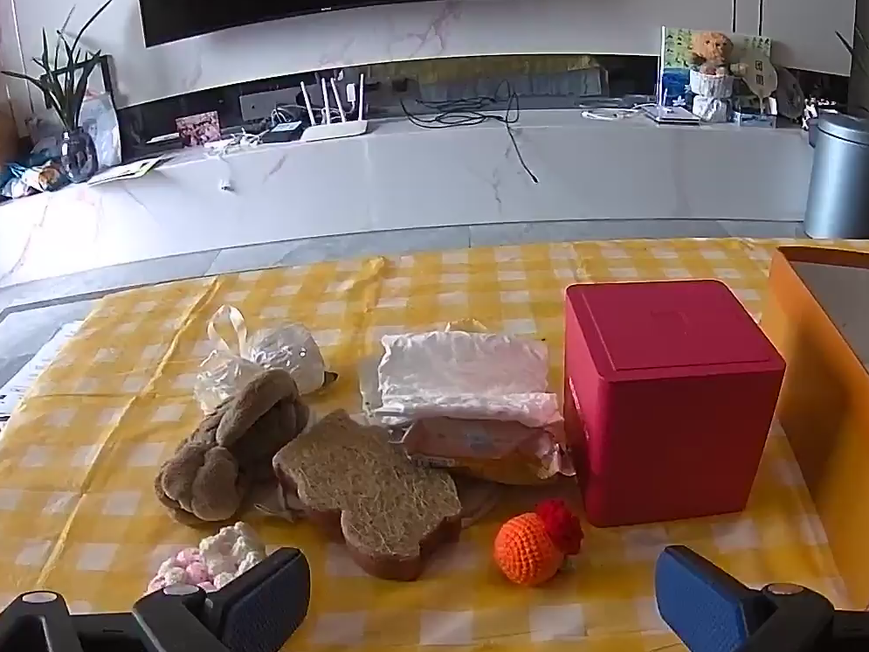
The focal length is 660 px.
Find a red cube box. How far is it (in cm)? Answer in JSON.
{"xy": [663, 400], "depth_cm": 36.5}
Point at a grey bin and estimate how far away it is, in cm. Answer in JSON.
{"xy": [846, 173], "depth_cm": 166.1}
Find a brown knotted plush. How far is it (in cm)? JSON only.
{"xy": [231, 444], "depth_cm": 42.6}
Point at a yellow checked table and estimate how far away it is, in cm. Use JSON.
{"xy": [462, 649], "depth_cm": 35.2}
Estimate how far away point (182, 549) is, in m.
0.416
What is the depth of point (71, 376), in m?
0.610
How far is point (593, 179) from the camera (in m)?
1.871
